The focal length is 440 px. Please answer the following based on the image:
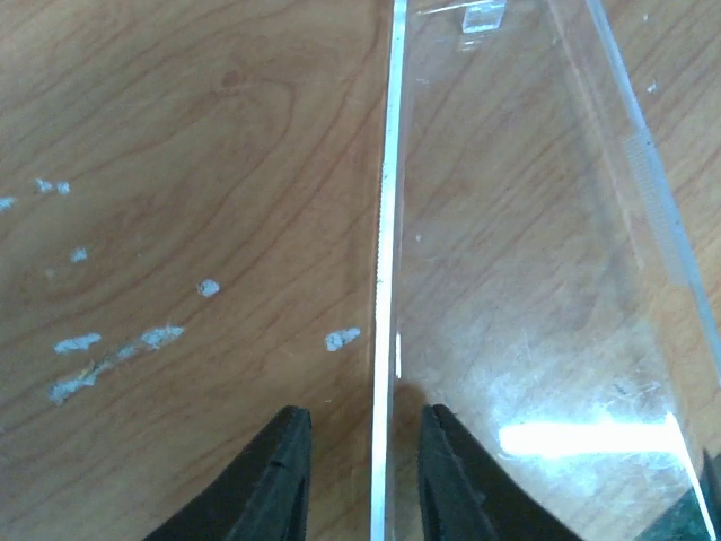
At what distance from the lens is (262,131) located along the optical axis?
0.317 ft

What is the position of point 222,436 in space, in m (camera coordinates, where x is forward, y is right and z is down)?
(0.095, -0.030, 0.036)

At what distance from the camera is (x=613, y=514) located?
3.75 inches

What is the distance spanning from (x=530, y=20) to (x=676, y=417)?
0.306ft

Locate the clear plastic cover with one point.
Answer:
(530, 281)

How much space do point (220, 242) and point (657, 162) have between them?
99mm

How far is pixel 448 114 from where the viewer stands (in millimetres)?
97

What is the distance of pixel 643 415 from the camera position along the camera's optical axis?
0.312 ft

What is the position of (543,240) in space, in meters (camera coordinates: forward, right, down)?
(0.098, 0.040, -0.007)

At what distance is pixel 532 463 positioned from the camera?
9.4cm

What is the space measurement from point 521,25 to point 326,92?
0.047 m

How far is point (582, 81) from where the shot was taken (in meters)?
0.099

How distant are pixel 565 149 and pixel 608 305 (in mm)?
36

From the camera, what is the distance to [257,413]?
0.314 ft

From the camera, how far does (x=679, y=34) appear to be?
0.330ft
